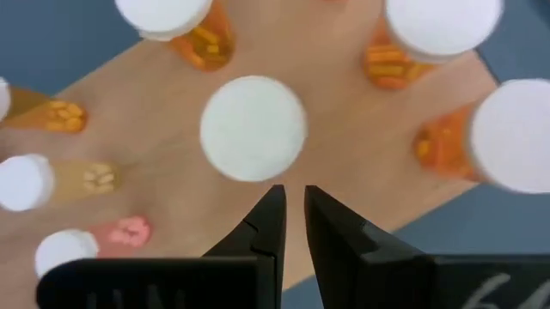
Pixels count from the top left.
Taking depth into account, pixel <310, 163> and pixel <458, 106> are 99 mm apart.
Taking depth into account, pixel <499, 273> and pixel <142, 80> are 209 mm apart.
Taking depth into account, pixel <398, 56> and pixel <325, 87> are 53 mm apart.
The additional distance from the camera to pixel <325, 87>, beyond pixel <499, 273>, is 146 mm.
